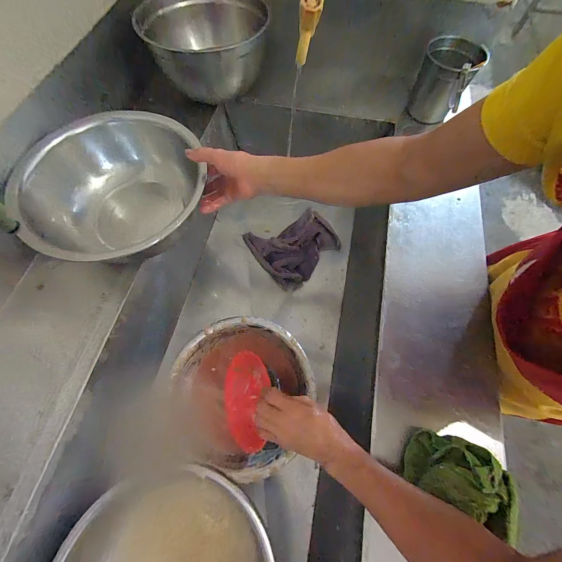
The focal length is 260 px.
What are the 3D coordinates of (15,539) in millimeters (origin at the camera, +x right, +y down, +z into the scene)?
(-385, 374, 372)

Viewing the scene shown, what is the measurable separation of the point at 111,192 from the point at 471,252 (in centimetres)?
79.1

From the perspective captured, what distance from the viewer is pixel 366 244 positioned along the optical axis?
72.1 centimetres

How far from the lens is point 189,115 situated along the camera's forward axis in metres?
0.708

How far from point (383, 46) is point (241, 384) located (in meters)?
1.014

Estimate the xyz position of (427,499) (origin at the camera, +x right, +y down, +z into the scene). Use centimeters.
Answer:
(18.1, 26.9, 31.6)

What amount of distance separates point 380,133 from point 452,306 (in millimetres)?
526

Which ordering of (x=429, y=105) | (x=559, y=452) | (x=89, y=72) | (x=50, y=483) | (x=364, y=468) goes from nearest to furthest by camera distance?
1. (x=364, y=468)
2. (x=50, y=483)
3. (x=89, y=72)
4. (x=429, y=105)
5. (x=559, y=452)

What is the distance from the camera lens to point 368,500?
0.327 meters

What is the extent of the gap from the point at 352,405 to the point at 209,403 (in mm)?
307

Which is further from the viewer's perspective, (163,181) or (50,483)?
(163,181)

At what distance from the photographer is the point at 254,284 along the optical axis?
0.921 m

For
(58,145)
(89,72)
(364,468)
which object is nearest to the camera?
(364,468)

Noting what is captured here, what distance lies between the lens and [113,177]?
22.38 inches

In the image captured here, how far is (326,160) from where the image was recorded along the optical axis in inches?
15.50

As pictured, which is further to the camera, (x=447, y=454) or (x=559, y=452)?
(x=559, y=452)

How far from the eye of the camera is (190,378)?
0.555 m

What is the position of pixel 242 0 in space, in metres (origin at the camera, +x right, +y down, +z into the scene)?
(-0.097, -0.703, 0.645)

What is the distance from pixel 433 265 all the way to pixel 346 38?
0.704 metres

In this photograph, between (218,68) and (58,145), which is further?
(218,68)

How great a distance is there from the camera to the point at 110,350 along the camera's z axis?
486mm

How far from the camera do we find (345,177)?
39.5 cm

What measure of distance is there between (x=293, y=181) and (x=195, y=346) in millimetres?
374
